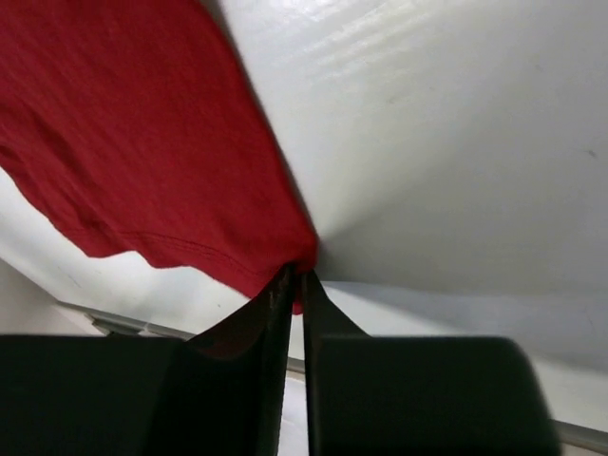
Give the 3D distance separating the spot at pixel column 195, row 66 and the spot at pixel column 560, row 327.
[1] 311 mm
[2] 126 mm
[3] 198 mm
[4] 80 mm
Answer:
2
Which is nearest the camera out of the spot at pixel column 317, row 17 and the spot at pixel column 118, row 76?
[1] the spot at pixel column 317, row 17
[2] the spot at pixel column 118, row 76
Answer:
1
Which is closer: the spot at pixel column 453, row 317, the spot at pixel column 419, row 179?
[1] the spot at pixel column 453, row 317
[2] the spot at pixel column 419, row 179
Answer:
2
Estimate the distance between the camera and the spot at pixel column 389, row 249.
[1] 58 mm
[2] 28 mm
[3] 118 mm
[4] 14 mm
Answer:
3
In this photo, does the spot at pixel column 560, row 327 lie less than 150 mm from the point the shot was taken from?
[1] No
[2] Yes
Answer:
2
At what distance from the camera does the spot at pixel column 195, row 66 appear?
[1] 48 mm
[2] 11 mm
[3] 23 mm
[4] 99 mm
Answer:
4
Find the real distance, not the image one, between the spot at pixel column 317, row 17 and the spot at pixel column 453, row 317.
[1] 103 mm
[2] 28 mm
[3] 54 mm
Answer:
1
